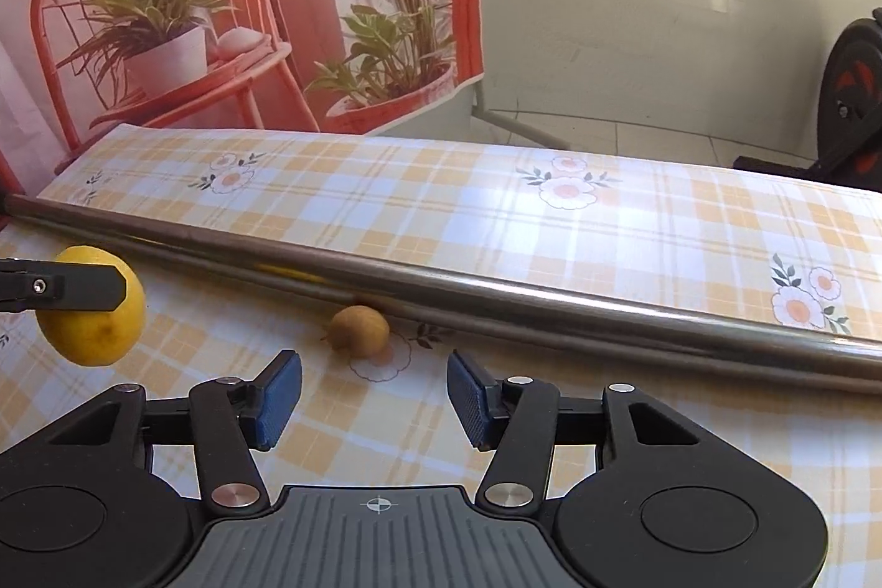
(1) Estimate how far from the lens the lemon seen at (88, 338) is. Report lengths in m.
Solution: approximately 0.168 meters
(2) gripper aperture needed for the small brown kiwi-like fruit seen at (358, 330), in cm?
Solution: approximately 3.0 centimeters
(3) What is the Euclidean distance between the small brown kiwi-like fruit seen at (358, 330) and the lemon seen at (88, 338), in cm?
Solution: approximately 12.2 centimeters
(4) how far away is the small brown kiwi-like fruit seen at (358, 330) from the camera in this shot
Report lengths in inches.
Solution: approximately 8.4 inches
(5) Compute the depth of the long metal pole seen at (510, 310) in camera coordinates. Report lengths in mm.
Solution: approximately 200 millimeters
